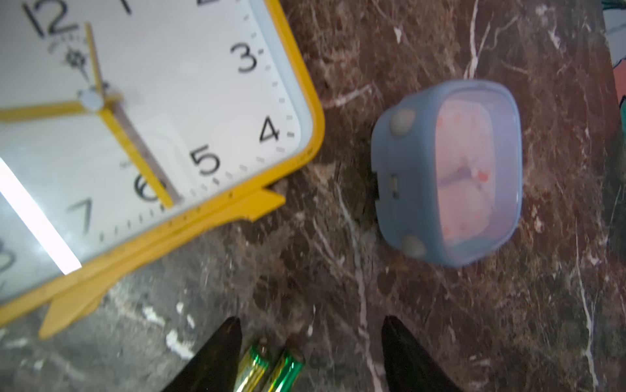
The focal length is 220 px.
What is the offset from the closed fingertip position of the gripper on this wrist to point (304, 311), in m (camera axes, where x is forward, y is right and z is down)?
(0.042, -0.004, 0.013)

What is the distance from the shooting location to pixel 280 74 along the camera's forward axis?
9.8cm

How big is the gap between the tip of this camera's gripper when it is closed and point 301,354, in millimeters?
55

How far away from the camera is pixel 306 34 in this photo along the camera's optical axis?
0.424ft

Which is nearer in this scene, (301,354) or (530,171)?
(301,354)

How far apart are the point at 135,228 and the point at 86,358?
76 mm

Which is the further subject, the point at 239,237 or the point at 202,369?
the point at 239,237

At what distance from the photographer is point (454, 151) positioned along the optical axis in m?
0.123

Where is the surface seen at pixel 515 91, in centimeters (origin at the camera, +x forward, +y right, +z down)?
(18.8, 17.7, -8.8)

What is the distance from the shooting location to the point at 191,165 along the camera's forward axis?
0.285ft

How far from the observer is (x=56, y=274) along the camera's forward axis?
2.90 inches

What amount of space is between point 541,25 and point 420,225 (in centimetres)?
23.4

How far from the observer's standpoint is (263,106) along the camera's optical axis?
0.316ft

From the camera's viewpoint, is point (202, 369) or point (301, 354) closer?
point (202, 369)

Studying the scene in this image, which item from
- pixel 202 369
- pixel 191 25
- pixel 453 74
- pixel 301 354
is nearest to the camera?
pixel 202 369

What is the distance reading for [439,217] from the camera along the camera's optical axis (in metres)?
0.102

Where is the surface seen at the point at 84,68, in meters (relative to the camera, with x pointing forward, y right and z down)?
(0.076, -0.078, -0.043)

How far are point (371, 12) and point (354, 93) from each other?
0.165 feet

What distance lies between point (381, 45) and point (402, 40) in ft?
0.058

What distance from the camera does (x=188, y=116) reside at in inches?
3.40

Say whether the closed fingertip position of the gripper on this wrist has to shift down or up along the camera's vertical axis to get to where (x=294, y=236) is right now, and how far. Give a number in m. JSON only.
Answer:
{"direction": "up", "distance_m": 0.031}

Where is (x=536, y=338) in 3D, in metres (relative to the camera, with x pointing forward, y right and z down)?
(0.216, 0.224, 0.126)

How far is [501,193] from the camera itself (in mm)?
140

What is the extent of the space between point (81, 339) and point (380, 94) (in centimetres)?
20.5

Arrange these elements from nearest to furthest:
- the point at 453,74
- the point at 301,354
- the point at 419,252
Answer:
the point at 419,252 → the point at 301,354 → the point at 453,74

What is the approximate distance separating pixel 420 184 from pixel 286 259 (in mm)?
82

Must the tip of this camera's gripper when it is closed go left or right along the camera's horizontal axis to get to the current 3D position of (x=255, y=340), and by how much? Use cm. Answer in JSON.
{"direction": "left", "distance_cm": 3.3}
